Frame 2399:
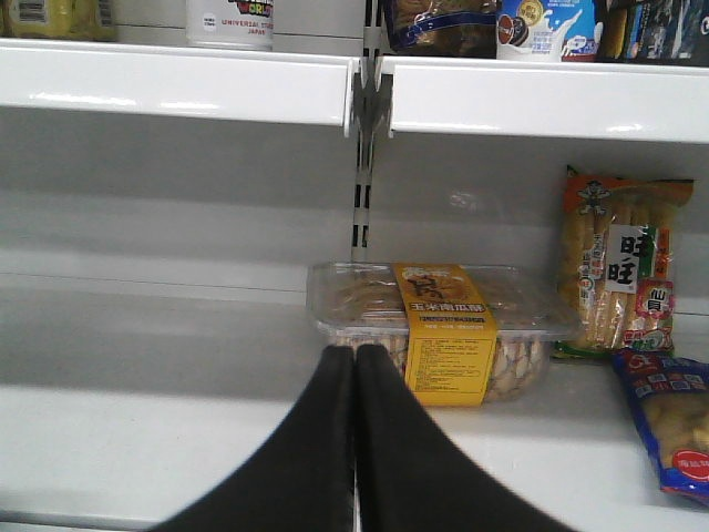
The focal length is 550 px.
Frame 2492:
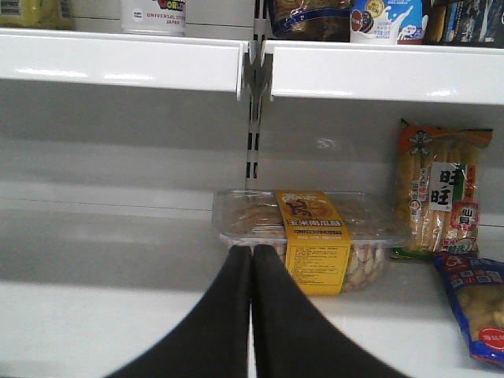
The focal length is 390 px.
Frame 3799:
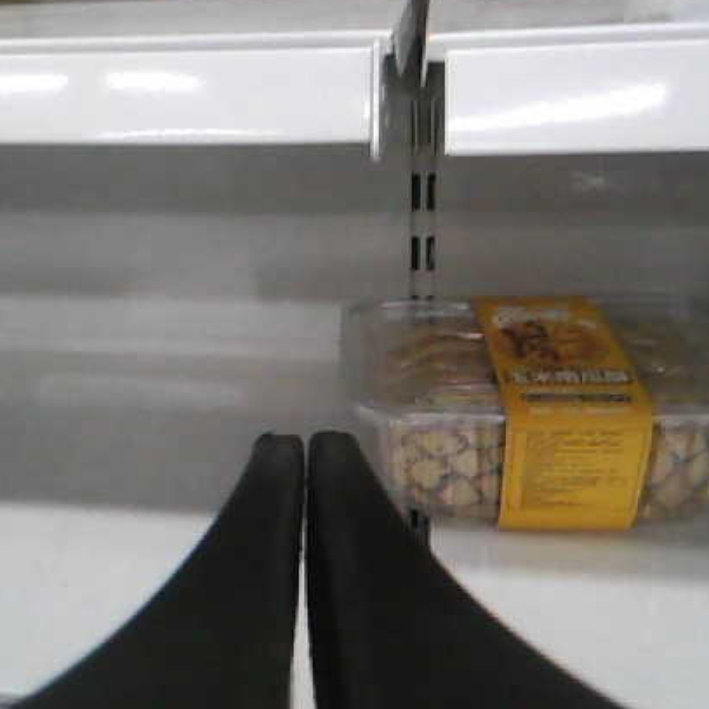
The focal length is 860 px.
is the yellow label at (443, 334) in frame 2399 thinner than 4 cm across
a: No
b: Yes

a

